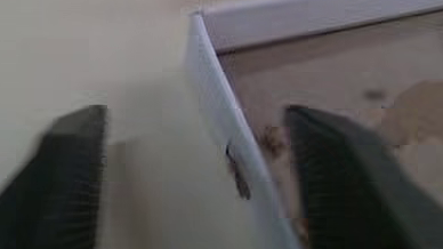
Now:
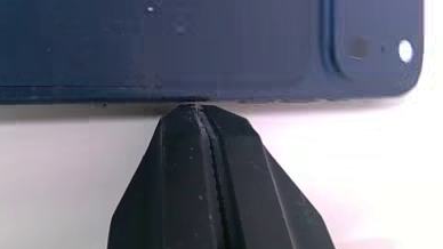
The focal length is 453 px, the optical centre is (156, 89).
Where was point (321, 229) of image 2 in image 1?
on the gripper
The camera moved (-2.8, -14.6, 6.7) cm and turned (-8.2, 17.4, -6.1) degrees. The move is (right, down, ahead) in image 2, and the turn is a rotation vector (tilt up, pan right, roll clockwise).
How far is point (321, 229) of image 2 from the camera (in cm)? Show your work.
In image 1: it moves with the camera, so can't triangulate
Depth by eye ≈ 6.4 cm
